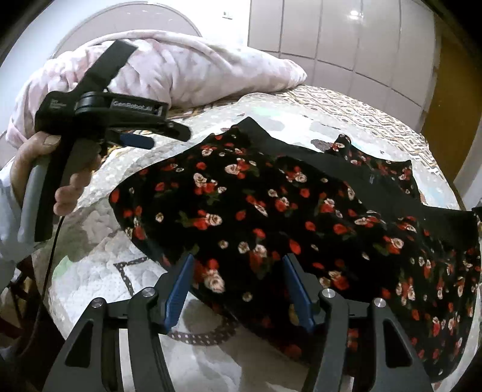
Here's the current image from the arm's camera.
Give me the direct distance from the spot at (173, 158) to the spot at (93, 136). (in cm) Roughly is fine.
about 10 cm
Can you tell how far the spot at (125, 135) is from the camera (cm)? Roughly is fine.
about 20 cm
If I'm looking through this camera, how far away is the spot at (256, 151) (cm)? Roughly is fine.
about 25 cm
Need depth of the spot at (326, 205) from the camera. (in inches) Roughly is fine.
about 7 in
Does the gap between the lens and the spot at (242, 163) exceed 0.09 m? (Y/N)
Y
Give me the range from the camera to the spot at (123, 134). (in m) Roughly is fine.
about 0.20 m
